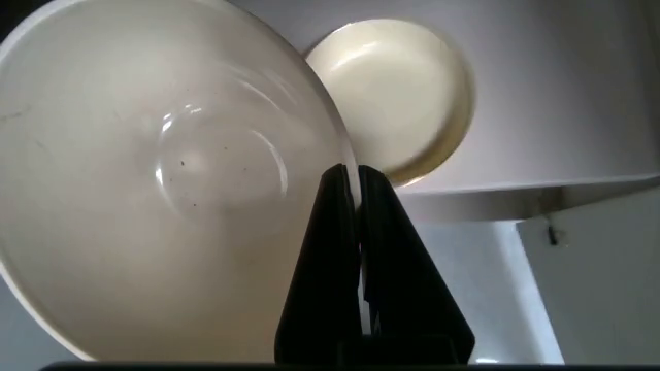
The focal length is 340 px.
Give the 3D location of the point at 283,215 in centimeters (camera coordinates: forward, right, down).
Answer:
(16.8, -2.2, 1.5)

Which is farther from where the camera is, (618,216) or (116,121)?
(618,216)

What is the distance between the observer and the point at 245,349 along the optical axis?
149mm

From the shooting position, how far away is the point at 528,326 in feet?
1.935

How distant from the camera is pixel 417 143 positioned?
0.259 meters

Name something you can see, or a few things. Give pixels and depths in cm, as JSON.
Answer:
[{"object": "small cream dish", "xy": [397, 98], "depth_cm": 26.7}]

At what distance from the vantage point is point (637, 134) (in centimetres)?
23.9

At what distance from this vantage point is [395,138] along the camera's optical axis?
0.263 m

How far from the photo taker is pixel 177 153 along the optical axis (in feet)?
0.584

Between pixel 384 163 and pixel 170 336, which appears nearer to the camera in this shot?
pixel 170 336

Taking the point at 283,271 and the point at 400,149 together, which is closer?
the point at 283,271

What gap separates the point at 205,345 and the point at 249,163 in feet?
0.290

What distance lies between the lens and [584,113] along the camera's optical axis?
24.5cm

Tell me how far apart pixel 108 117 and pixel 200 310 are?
0.102 meters

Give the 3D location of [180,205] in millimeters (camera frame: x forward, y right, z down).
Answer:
(184, -80, 11)

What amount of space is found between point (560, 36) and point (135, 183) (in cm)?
30.5

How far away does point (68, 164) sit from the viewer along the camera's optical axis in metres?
0.155

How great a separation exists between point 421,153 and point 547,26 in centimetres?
13.4
